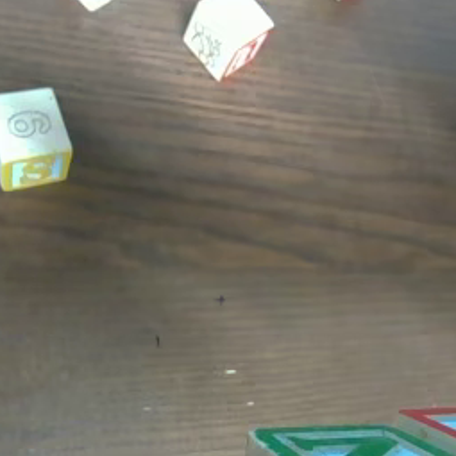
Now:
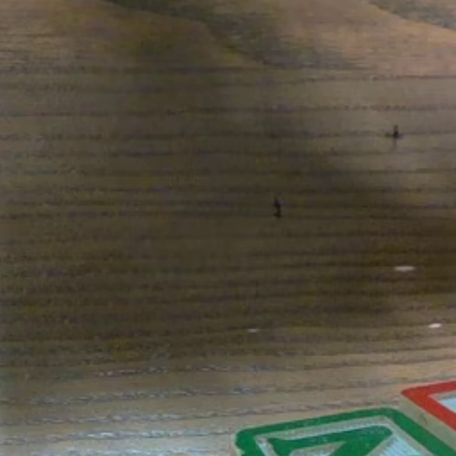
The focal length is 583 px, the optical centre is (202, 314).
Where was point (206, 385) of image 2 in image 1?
[120, 440]
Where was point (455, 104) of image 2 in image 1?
[253, 283]
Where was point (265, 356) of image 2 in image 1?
[154, 423]
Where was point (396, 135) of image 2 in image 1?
[221, 299]
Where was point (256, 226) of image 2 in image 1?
[146, 350]
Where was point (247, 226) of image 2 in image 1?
[141, 350]
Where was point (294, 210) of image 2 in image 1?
[167, 341]
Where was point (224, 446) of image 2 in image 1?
out of view
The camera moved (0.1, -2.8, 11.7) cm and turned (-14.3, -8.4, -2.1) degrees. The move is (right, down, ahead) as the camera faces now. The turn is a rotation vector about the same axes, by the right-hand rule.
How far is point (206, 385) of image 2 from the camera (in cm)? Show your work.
In image 1: (120, 440)
Lens distortion: small
Without the rotation = (120, 440) rotated by (14.3, 8.4, 2.1) degrees = (205, 290)
Parallax in y = 290 - 385 = -95 px
Pixels from centre = 290 - 314 = -24 px
Depth = (focal length * move down - pixels from centre * move ahead) / parallax = (583 * (-2.8) - (-24) * 11.7) / (-95) = (-1632.4 - (-280.8)) / (-95) = -1351.6 / (-95) = 14.2 cm
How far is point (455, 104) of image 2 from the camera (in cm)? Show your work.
In image 1: (253, 283)
Lens distortion: small
Without the rotation = (253, 283) rotated by (14.3, 8.4, 2.1) degrees = (350, 133)
Parallax in x = 350 - 455 = -105 px
Pixels from centre = 350 - 202 = 148 px
Depth = (focal length * move right - pixels from centre * move ahead) / parallax = (583 * 0.1 - 148 * 11.7) / (-105) = (58.3 - 1731.6) / (-105) = -1673.3 / (-105) = 15.9 cm
